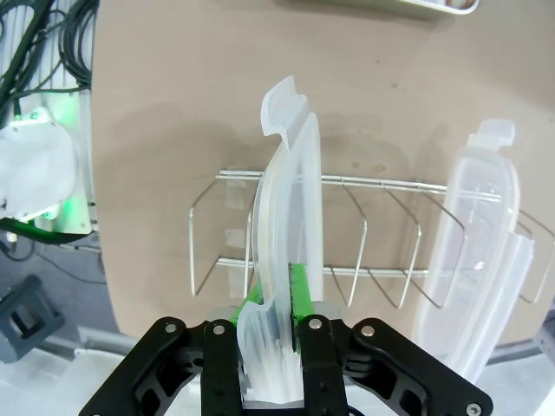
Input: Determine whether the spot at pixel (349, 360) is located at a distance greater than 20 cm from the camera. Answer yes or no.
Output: no
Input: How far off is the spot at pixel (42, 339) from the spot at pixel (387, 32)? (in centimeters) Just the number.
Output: 194.3
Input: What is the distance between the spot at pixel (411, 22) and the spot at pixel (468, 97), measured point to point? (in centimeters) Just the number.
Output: 9.1
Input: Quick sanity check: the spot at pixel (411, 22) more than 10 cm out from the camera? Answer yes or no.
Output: yes
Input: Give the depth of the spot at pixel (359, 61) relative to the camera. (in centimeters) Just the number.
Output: 25.1
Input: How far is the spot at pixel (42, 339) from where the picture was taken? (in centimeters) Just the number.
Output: 129.2
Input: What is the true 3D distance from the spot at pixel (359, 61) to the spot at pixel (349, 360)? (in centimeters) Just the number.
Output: 24.5
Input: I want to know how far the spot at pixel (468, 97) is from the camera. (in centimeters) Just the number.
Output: 25.3
